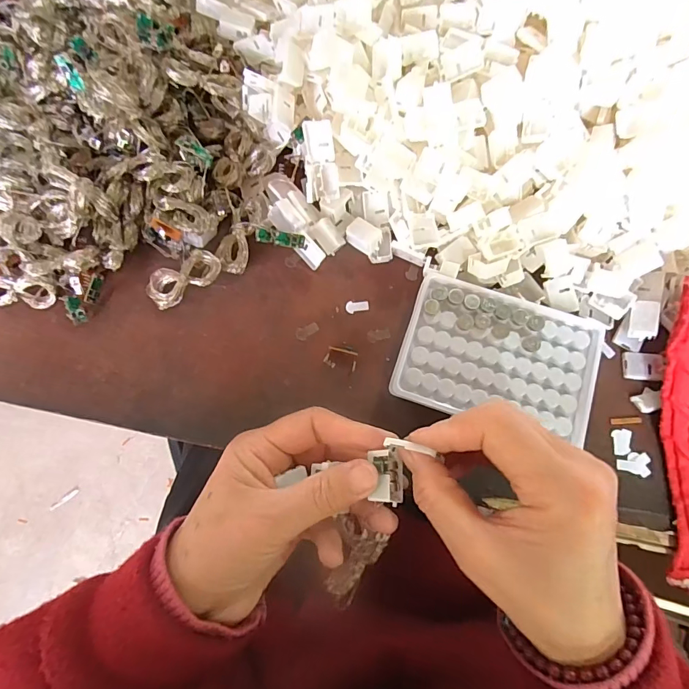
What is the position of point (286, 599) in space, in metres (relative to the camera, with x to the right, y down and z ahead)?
(-0.046, 0.201, 0.334)

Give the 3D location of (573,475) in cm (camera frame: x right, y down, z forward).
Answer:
(8.7, 5.0, 16.2)

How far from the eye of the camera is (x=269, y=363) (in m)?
0.315

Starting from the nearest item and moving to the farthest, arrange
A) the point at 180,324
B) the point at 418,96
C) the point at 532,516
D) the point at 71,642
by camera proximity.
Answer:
the point at 532,516
the point at 71,642
the point at 418,96
the point at 180,324

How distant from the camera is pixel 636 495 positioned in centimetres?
29.3

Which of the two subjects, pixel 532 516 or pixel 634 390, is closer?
pixel 532 516

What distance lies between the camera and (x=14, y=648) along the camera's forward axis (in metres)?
0.194

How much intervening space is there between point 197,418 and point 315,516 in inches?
5.48

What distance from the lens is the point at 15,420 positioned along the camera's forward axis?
101.8 cm

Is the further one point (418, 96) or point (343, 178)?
point (343, 178)

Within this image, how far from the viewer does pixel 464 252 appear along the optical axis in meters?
0.318

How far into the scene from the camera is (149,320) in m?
0.322

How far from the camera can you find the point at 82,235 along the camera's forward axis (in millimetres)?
317

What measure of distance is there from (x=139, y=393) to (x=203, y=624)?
17.1 cm

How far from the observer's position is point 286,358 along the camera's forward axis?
0.316 meters

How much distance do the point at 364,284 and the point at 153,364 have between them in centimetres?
17.0

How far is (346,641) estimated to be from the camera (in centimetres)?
32.5

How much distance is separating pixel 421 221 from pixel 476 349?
0.331 feet

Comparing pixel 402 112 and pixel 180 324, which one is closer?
pixel 402 112

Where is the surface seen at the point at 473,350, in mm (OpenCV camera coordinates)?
(91, 5, 298)

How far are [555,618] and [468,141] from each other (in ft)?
0.937

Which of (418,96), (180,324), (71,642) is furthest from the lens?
(180,324)

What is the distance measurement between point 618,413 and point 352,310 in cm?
20.8
